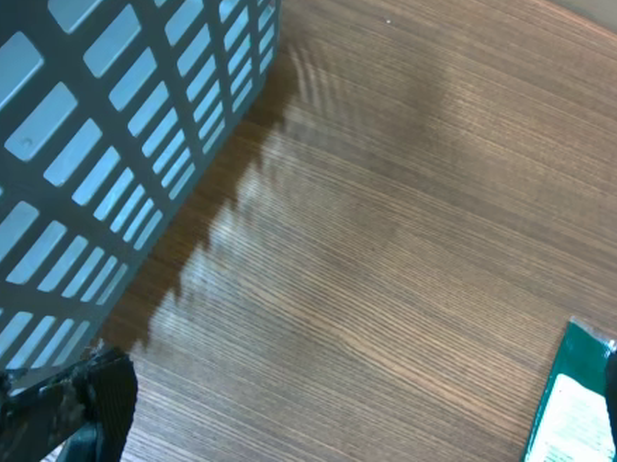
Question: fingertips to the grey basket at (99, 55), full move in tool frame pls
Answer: 9.5 centimeters left; 5.1 centimeters up; 9.4 centimeters forward

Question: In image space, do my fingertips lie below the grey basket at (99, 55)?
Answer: Yep

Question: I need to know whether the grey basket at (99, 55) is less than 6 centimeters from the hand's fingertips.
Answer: Nope

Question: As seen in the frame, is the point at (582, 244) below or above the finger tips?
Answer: Above

